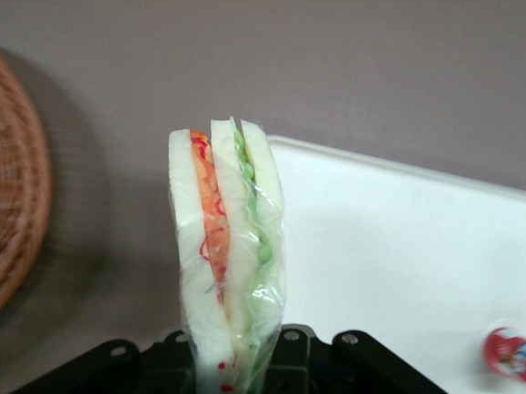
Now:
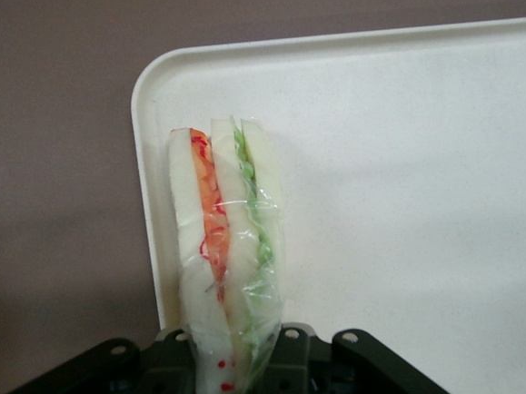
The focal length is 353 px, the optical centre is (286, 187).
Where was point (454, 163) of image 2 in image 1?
[407, 253]
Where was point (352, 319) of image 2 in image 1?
[317, 322]
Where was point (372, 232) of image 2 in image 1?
[346, 276]
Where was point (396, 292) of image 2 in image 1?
[347, 316]
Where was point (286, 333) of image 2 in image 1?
on the gripper
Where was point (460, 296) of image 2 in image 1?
[383, 331]
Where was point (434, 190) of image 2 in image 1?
[390, 264]
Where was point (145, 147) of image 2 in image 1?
hidden
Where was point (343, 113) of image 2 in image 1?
[354, 202]
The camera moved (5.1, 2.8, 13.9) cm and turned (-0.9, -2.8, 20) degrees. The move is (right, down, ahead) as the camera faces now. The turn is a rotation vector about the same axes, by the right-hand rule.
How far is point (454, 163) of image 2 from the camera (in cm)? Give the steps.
Same point in image 1: (407, 253)
Lens distortion: small
With the camera's turn undone = (407, 253) rotated by (0.9, 2.8, -20) degrees = (441, 199)
Disparity in y = 199 − 163 = 36 px
Pixels from centre = 199 − 187 = 12 px
Depth = (focal length × move down − pixels from centre × move ahead) ÷ disparity = (353 × 2.8 − 12 × 13.9) ÷ 36 = (988.4 − 166.8) ÷ 36 = 821.6 ÷ 36 = 22.8 cm
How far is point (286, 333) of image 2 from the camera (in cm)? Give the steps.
Same point in image 1: it moves with the camera, so can't triangulate
Depth ≈ 11.6 cm
